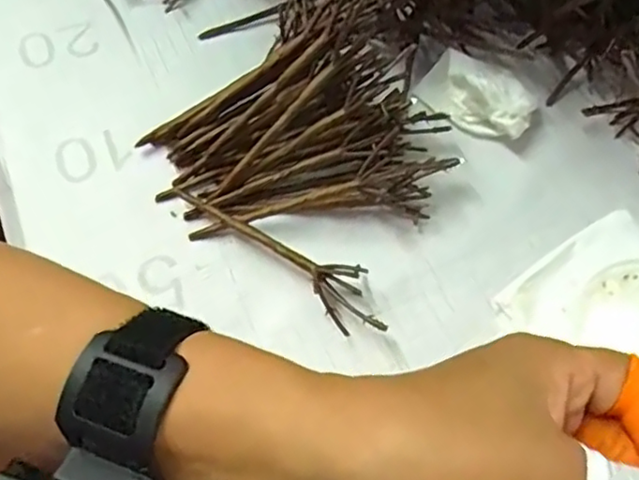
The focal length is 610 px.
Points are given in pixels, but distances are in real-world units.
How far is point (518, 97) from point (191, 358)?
259 millimetres

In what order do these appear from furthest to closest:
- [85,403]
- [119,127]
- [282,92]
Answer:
[119,127], [282,92], [85,403]

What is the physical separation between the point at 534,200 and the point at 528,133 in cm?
5.0

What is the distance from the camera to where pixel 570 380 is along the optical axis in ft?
0.636

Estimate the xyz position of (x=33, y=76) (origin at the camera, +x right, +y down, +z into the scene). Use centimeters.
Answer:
(-18.6, -10.6, 39.8)

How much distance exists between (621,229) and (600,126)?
79mm

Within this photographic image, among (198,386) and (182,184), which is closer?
(198,386)

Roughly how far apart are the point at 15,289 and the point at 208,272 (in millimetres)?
125

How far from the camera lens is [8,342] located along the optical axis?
0.697 feet

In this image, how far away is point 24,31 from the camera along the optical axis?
1.372ft

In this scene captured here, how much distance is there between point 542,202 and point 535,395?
0.194 meters

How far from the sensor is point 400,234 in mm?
344

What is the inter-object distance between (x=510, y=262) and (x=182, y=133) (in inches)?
7.98

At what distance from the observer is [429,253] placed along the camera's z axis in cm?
33.7

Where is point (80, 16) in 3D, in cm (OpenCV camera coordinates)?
(-16.8, -15.7, 43.2)

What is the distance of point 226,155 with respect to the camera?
1.160ft

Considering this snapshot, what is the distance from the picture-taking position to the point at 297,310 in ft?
1.096

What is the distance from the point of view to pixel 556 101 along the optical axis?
15.70 inches

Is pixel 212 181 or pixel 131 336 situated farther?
pixel 212 181

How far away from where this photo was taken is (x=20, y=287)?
222mm

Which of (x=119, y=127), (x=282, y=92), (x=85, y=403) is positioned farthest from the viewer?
(x=119, y=127)

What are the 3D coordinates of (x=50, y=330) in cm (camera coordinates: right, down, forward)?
(-9.5, 3.2, 21.6)

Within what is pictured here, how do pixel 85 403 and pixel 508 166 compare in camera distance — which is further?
pixel 508 166
